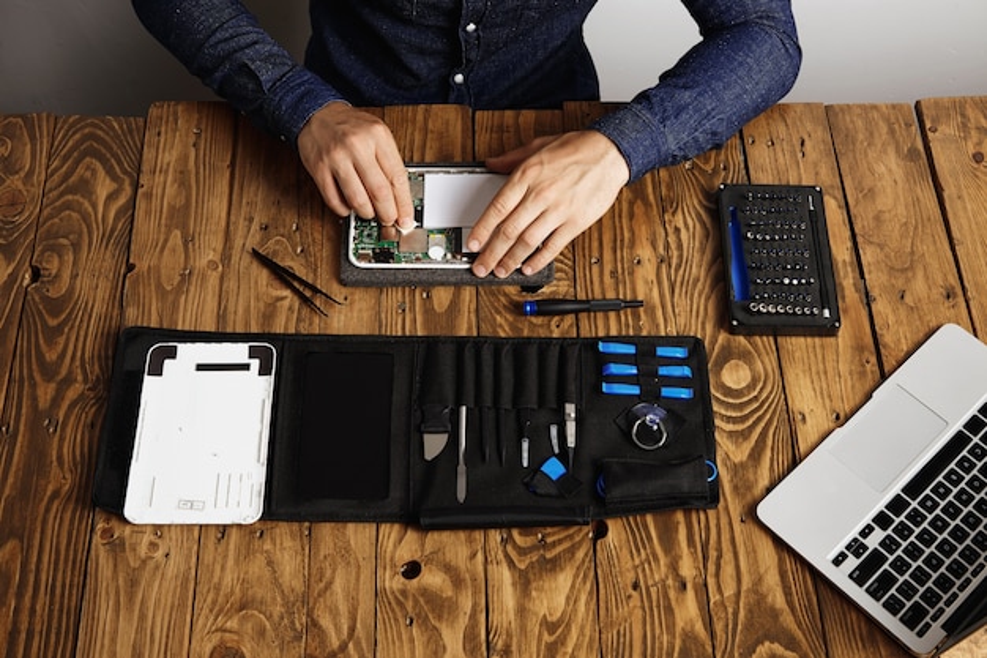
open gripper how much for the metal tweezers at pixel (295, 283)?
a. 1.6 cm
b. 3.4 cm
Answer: a
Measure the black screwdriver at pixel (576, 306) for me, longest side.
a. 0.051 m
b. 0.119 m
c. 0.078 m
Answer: b
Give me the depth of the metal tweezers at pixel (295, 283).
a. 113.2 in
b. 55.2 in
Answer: b
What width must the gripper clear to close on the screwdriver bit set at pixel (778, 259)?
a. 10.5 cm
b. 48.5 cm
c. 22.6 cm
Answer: a
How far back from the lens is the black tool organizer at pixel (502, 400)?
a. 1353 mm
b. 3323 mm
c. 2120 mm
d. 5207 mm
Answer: a
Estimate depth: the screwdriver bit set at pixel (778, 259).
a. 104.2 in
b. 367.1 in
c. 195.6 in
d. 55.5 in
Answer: d
